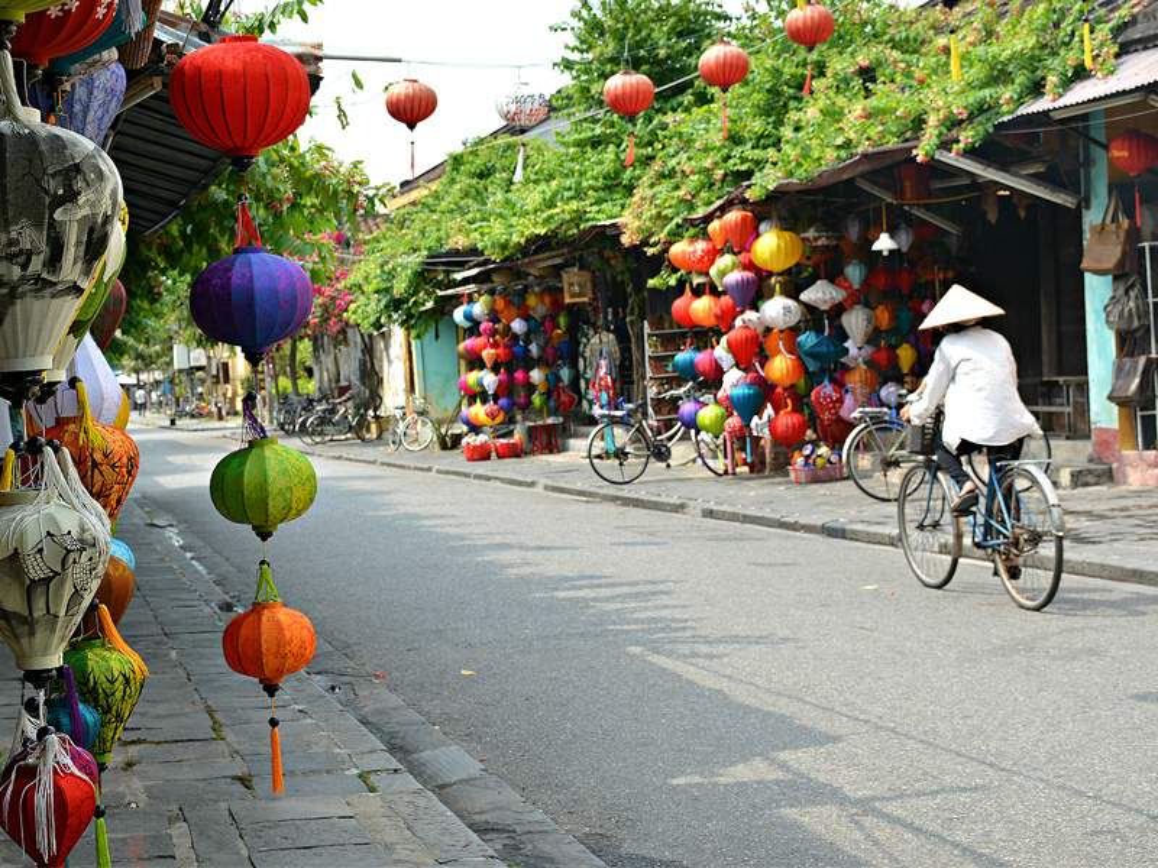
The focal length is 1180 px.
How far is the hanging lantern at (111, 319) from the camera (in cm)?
525.4
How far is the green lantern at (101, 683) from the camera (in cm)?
290.2
